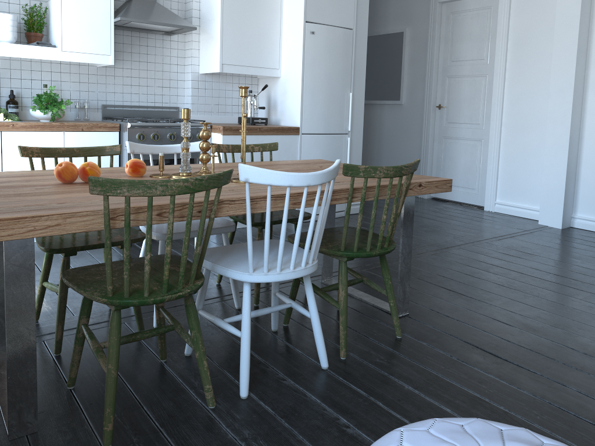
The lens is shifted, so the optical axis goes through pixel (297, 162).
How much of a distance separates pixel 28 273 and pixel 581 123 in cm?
484

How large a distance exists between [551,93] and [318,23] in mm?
2304

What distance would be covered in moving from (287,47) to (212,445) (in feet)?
12.1

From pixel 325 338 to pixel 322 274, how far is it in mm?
752

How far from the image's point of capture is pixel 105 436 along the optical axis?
1533 mm

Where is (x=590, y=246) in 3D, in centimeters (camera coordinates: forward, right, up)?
(419, 240, -69)

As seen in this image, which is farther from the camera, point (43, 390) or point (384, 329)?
point (384, 329)

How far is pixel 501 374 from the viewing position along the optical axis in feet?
6.76

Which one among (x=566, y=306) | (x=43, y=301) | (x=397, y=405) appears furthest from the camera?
(x=566, y=306)

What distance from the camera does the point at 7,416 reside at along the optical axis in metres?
1.55

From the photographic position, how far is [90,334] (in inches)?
68.5

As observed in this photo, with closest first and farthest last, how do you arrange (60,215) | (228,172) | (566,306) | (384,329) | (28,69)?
(60,215) < (228,172) < (384,329) < (566,306) < (28,69)

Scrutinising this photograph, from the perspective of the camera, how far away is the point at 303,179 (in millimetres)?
1773

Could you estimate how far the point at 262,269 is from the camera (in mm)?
1883

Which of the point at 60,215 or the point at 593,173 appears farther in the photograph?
the point at 593,173

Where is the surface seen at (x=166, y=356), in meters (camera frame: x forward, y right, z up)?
(2.07, -0.53, -0.78)

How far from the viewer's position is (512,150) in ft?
17.7

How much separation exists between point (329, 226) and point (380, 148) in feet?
13.1

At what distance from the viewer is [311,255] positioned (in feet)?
6.41

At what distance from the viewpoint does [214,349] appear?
2.18 metres

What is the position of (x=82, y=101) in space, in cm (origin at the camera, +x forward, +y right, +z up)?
(426, -179, 50)

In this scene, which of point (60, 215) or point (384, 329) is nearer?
point (60, 215)

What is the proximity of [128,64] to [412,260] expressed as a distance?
2.89 meters
